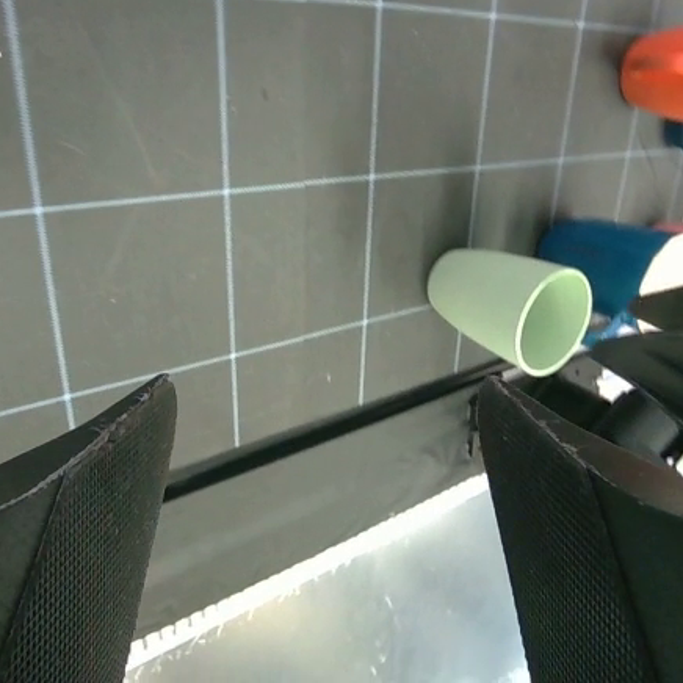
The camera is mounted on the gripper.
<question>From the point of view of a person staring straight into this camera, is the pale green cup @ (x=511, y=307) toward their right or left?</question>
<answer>left</answer>
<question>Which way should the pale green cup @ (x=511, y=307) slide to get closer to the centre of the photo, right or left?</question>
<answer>left</answer>
